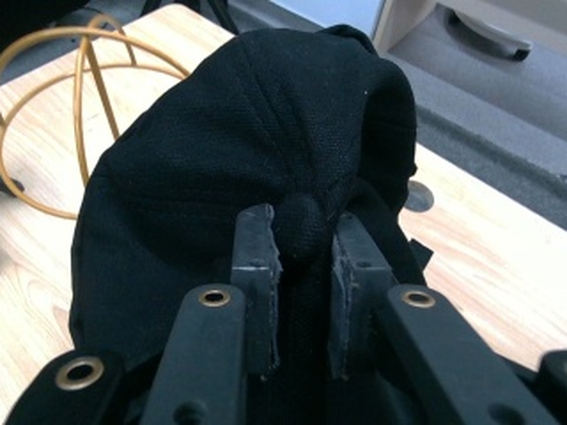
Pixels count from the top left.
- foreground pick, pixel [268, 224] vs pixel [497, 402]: Pixel [497, 402].
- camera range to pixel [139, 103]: 54 centimetres.
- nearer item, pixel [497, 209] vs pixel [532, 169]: Pixel [497, 209].
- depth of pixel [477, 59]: 173 centimetres.
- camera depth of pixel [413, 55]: 170 centimetres.
